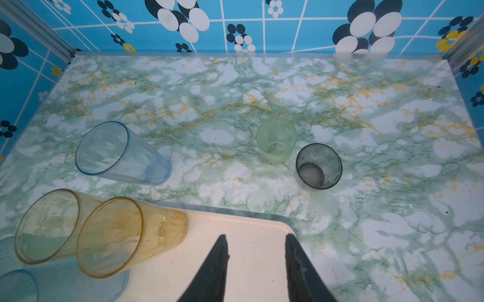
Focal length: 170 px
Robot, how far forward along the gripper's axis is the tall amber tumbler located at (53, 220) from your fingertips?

109 millimetres

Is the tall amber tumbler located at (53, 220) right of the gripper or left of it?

Left

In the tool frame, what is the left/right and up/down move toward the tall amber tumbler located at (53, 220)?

Left: 287 millimetres; down: 109 millimetres

